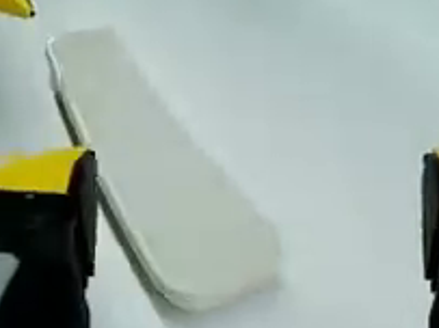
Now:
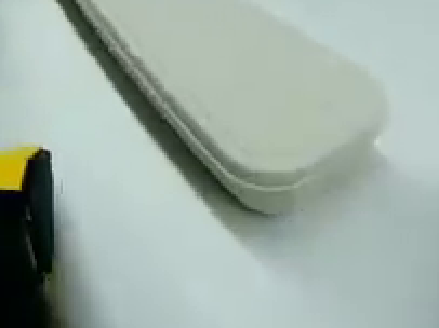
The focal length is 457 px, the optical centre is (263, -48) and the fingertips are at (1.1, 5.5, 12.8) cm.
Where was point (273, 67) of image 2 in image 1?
[195, 210]
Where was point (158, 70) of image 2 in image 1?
[115, 197]
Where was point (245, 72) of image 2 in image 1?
[174, 211]
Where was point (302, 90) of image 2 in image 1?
[211, 231]
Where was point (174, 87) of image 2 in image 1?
[124, 213]
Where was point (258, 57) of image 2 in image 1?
[186, 199]
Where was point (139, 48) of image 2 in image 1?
[104, 169]
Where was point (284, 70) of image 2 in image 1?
[202, 213]
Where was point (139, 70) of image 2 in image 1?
[103, 186]
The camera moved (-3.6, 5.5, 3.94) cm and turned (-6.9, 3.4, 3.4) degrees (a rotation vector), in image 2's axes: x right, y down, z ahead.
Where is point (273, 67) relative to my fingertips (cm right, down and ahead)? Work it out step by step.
Same point in image 1: (195, 210)
Lens distortion: too large to triangulate
Depth by eye ~ 14.2 cm
Right of the camera = (x - centre x) * depth / focal length = (273 - 263) * 14.2 / 457 = 0.3 cm
Down from the camera = (y - centre y) * depth / focal length = (67 - (-48)) * 14.2 / 457 = 3.6 cm
Offset = (right, down, depth) - fingertips = (0.3, 3.6, 14.2) - (1.1, 5.5, 12.8) = (-0.8, -1.9, 1.4) cm
Is that point where the fingertips would close? no
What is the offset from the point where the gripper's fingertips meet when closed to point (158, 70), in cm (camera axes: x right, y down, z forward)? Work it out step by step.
Same point in image 1: (115, 197)
Lens distortion: too large to triangulate
Depth by eye ~ 14.1 cm
Right of the camera ~ -3.4 cm
Down from the camera ~ 3.8 cm
Offset = (right, down, depth) - fingertips = (-3.4, 3.8, 14.1) - (1.1, 5.5, 12.8) = (-4.5, -1.7, 1.3) cm
Is that point where the fingertips would close? maybe
